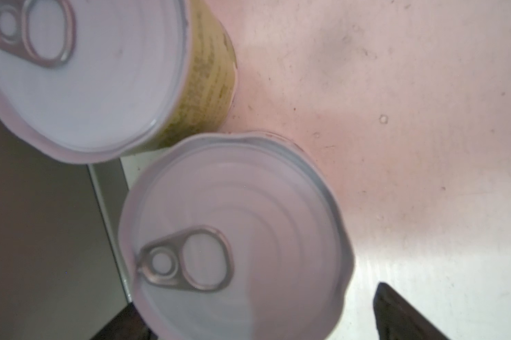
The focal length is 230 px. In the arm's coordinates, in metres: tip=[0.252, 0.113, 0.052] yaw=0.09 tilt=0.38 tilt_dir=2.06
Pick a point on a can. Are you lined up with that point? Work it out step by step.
Can: at (101, 55)
Going straight down, the gripper lands at: (272, 248)
Offset right in the image ≈ -0.046 m
Offset up in the image ≈ 0.084 m
Image right, in the arm's axes = (cos(yaw), sin(yaw)) = (cos(0.09), sin(0.09)) = (0.996, 0.090)
Image up, in the arm's axes = (-sin(yaw), cos(yaw)) = (-0.090, 0.996)
Move = offset right * image right + offset up * image up = -0.046 * (0.996, 0.090) + 0.084 * (-0.090, 0.996) = (-0.053, 0.080) m
New position = tip + move = (0.252, 0.113) + (-0.053, 0.080) = (0.199, 0.193) m
Distance to move = sqrt((-0.053)^2 + 0.080^2) = 0.096 m
Lined up (within 0.02 m)? 0.096 >= 0.02, so no
